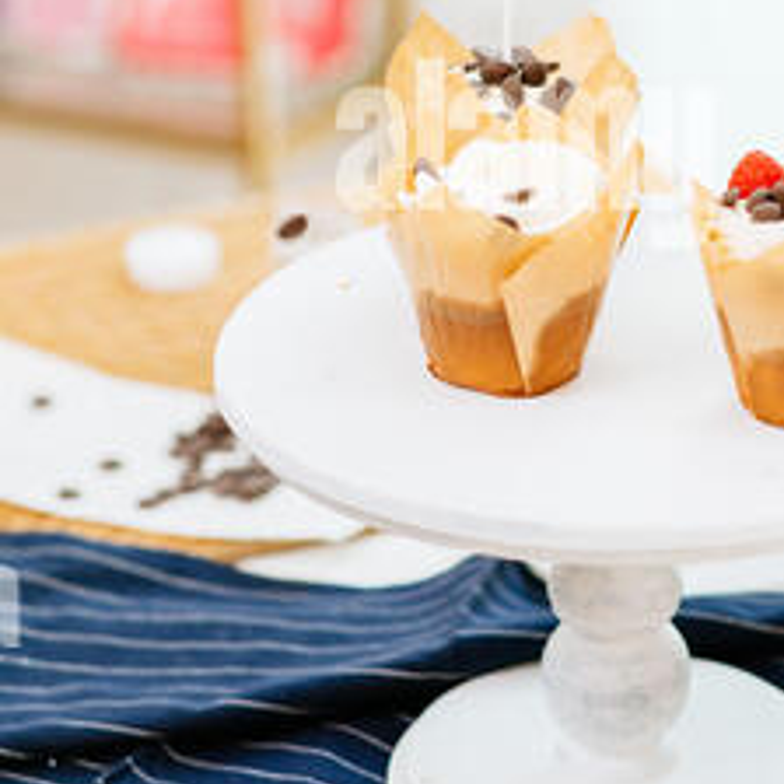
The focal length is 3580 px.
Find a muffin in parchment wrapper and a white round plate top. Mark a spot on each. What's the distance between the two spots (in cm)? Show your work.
Muffin in parchment wrapper: at (481, 257), depth ≈ 117.5 cm
White round plate top: at (589, 432), depth ≈ 115.5 cm
Difference in the image plane ≈ 6.6 cm
Depth difference = 117.5 - 115.5 = 2.0 cm
Straight-line distance = √(difference in the image plane² + depth difference²) = √(6.6² + 2.0²) = 6.9 cm
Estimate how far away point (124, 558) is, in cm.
143.0
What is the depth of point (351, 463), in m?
1.131
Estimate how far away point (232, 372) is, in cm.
119.9
